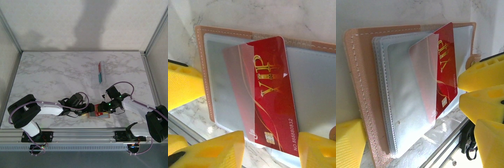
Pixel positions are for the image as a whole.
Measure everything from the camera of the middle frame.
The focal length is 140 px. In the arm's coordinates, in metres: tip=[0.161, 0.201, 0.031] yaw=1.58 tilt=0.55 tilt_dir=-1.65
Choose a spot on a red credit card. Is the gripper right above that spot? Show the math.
Red credit card: at (274, 105)
Going straight down, the gripper lands at: (278, 130)
Error right in the picture ≈ -0.004 m
Error up in the picture ≈ 0.021 m
Picture right, in the arm's axes = (cos(yaw), sin(yaw)) = (cos(1.58), sin(1.58)) = (-0.009, 1.000)
Picture up, in the arm's axes = (-sin(yaw), cos(yaw)) = (-1.000, -0.009)
Move = error right · picture right + error up · picture up = -0.004 · (-0.009, 1.000) + 0.021 · (-1.000, -0.009) = (-0.021, -0.004) m
Target = tip + move = (0.161, 0.201) + (-0.021, -0.004) = (0.140, 0.197) m
Distance to move = √((-0.021)² + (-0.004)²) = 0.021 m
Lined up (within 0.02 m)? 0.021 ≥ 0.02, so no
